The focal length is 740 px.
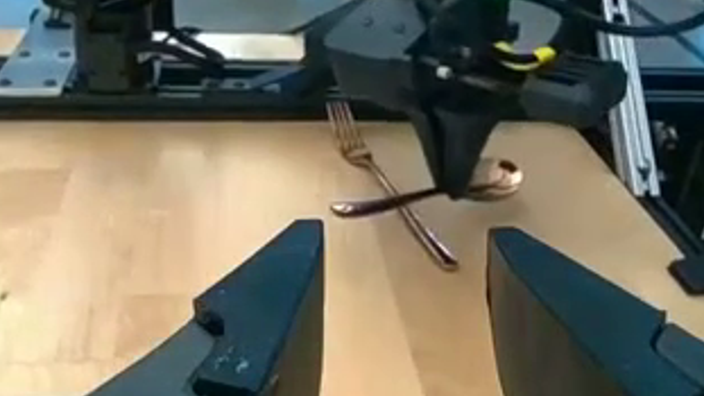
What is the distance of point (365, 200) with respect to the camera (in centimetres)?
47.7

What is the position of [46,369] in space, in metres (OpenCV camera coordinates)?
(-0.140, 0.078, 0.342)

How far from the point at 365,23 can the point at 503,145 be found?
0.227 metres

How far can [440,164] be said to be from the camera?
0.428 meters

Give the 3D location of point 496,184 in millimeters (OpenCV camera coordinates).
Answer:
(99, -10, 502)

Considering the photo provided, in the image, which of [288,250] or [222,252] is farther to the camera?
[222,252]

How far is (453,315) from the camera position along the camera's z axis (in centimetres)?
39.3

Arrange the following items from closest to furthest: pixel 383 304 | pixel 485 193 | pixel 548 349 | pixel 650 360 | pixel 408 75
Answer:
pixel 650 360 < pixel 548 349 < pixel 408 75 < pixel 383 304 < pixel 485 193

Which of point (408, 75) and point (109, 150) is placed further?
point (109, 150)

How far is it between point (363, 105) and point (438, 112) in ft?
0.618

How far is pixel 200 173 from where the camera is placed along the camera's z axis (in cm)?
49.2

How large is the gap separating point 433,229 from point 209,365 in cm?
39.6

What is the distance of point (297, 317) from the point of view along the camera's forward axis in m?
0.076

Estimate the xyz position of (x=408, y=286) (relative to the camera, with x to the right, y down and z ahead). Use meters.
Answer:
(0.031, 0.048, 0.411)

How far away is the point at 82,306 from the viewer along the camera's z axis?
1.243 ft

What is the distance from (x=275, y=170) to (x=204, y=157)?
0.167ft

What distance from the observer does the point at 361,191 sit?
48.8 cm

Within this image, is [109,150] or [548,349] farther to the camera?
[109,150]

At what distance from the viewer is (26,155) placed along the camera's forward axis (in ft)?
1.612

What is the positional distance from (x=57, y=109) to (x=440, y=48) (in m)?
0.315

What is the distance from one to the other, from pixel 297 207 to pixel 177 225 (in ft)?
0.246

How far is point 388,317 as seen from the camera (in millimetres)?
389

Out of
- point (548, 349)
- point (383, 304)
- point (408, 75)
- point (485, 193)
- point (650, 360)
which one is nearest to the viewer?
point (650, 360)
